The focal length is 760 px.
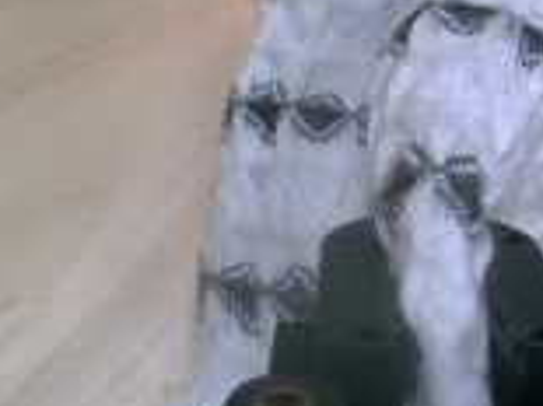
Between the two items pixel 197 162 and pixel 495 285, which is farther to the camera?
pixel 197 162

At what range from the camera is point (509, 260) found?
8.9 centimetres

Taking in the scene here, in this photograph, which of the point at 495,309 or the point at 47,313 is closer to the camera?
the point at 495,309

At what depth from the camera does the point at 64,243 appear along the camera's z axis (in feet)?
0.46

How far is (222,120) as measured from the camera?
0.16m

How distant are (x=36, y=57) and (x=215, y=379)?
0.269ft

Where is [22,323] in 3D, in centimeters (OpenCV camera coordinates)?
(-4.2, 2.1, 13.2)

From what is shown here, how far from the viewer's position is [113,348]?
5.20 inches

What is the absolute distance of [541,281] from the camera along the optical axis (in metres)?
0.09

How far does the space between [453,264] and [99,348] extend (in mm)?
69

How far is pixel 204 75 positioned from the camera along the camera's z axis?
16.7 cm

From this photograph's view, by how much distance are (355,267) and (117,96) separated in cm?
8.6

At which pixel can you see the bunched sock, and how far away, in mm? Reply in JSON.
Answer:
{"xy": [446, 250], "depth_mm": 88}

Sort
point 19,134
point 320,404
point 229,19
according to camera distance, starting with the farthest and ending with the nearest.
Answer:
point 229,19 → point 19,134 → point 320,404

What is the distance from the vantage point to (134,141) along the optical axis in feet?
0.51

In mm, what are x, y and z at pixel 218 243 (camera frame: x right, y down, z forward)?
(-9, 7, 131)

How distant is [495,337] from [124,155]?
93mm

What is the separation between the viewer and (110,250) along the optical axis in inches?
5.59
